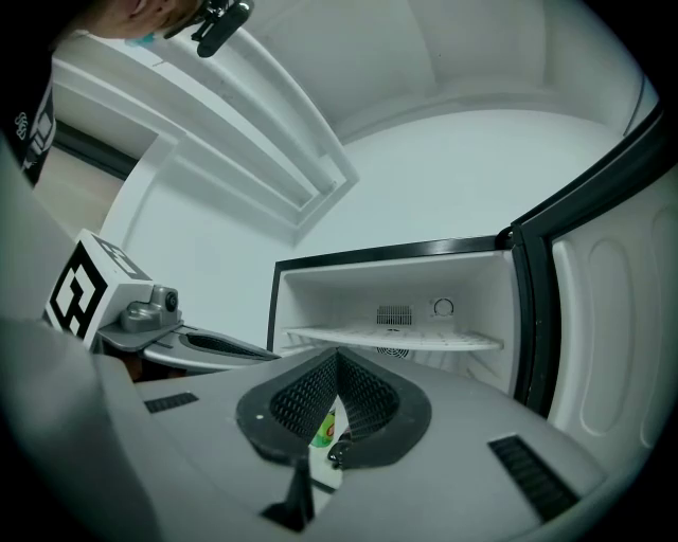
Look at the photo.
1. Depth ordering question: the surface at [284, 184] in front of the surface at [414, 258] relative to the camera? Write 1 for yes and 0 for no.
0
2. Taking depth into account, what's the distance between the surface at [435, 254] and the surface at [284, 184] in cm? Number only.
119.3
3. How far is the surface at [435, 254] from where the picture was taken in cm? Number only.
20.6
